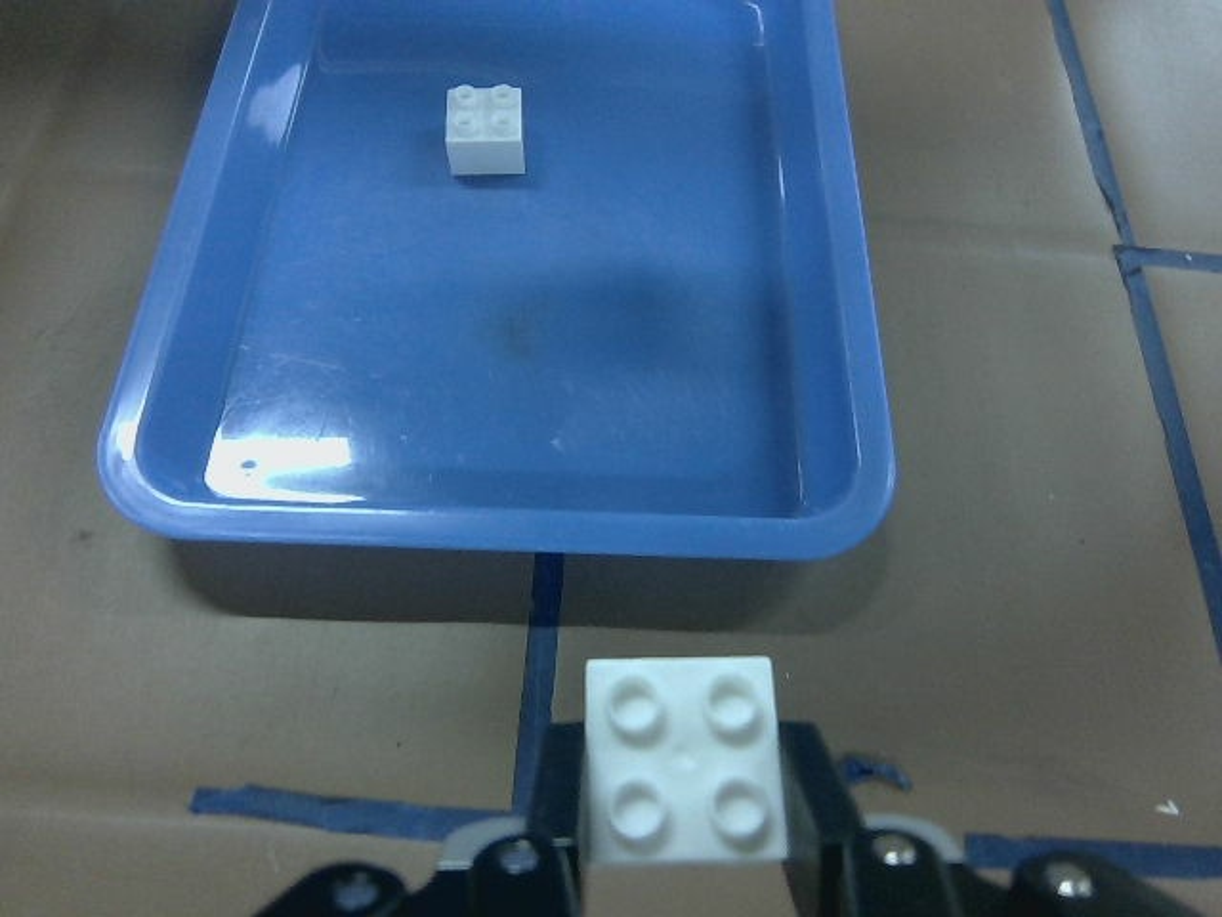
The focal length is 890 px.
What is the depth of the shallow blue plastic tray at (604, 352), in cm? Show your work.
Physical size: about 26.3 cm
Edges: (149, 278), (867, 278)
Size in the image = 867 - 149 = 718 px
Distance from the camera = focal length * physical size / size in the image = 890 * 26.3 / 718 = 32.6 cm
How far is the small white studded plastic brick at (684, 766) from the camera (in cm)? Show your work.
Physical size: about 3.1 cm
Edges: (682, 660), (686, 860)
Size in the image = sqrt((686 - 682)^2 + (860 - 660)^2) = 200 px
Distance from the camera = focal length * physical size / size in the image = 890 * 3.1 / 200 = 13.8 cm
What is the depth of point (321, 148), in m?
0.394
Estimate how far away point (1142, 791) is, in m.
0.282
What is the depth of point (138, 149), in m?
0.390
